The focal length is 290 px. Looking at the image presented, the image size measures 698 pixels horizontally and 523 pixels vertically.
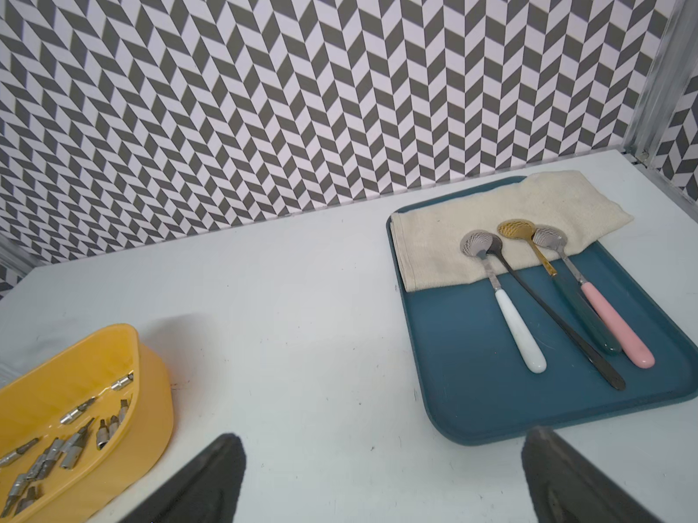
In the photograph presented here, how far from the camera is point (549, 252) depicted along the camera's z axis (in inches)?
12.82

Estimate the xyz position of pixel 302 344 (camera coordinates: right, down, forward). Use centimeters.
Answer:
(-5.2, 8.8, 33.1)

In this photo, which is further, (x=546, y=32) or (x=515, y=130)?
(x=515, y=130)

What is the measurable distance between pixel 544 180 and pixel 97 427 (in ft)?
2.02

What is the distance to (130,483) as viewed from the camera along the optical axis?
0.861 ft

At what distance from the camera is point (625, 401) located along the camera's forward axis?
228mm

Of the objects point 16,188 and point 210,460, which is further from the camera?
point 16,188

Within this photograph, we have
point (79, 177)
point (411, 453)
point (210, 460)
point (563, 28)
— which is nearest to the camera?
point (210, 460)

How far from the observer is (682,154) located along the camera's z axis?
0.39 meters

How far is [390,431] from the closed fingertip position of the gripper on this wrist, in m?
0.18

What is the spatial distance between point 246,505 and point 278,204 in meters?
0.43

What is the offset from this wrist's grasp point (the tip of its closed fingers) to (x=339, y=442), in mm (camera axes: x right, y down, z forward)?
(-15, 97, 164)

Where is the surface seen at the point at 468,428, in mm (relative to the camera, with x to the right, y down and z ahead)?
(99, 129, 238)

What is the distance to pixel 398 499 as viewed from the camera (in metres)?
0.22

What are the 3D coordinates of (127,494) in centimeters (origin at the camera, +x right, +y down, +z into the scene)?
(-19.8, 19.3, 26.0)

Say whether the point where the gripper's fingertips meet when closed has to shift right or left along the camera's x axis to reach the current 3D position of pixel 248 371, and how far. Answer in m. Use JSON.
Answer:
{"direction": "left", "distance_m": 0.117}

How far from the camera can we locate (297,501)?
235 millimetres

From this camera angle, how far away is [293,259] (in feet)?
1.44

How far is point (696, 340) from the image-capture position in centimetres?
24.4

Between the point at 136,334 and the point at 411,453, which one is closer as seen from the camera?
the point at 411,453

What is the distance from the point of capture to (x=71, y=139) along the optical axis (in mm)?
486

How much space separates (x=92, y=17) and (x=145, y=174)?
0.21m

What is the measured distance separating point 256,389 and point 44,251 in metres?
0.69

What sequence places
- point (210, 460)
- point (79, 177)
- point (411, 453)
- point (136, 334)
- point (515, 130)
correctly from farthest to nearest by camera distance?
point (79, 177) > point (515, 130) > point (136, 334) > point (411, 453) > point (210, 460)

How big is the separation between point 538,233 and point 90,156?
689 mm

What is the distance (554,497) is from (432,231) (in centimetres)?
34.4

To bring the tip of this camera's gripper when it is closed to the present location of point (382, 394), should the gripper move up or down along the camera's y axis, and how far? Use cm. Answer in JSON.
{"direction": "down", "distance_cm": 6.5}
